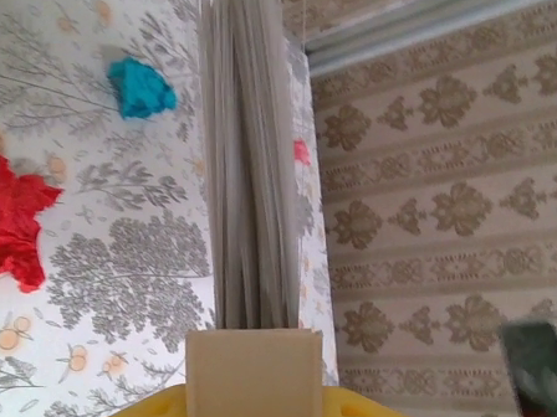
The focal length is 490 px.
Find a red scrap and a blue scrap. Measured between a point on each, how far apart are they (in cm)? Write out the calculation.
Red scrap: pixel (16, 199), depth ≈ 24.9 cm
Blue scrap: pixel (144, 93), depth ≈ 34.8 cm
Gap across the image ≈ 9.5 cm
Depth gap = 34.8 − 24.9 = 9.9 cm
Total distance = √(gap across the image² + depth gap²) = √(9.5² + 9.9²) = 13.7 cm
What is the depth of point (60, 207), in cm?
29.6
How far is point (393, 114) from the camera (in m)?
0.657
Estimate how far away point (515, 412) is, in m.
0.546
